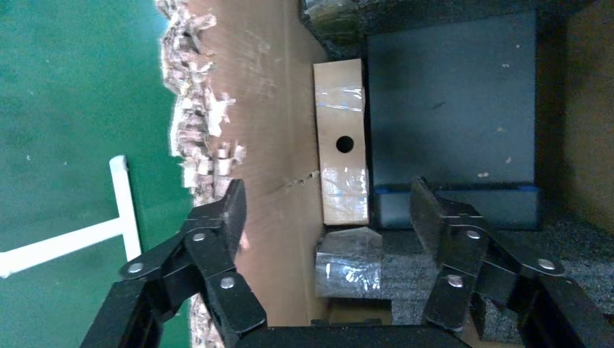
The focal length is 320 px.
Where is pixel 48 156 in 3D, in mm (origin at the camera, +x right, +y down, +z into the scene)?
(-365, -30, 439)

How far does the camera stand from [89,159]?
0.42 meters

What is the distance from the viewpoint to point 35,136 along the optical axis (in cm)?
43.7

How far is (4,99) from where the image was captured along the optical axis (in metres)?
0.43

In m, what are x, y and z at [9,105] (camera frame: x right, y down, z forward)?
(-0.415, -0.101, 0.436)

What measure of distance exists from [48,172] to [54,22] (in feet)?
0.66

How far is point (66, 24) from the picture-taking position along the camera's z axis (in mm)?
387

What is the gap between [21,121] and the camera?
0.44 metres

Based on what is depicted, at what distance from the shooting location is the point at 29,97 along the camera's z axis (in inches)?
16.73

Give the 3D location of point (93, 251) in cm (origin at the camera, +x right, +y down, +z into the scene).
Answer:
(-29.5, 10.2, 42.9)

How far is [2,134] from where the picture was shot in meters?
0.45

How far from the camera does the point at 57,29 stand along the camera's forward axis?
392 mm

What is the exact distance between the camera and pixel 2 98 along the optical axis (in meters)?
0.44
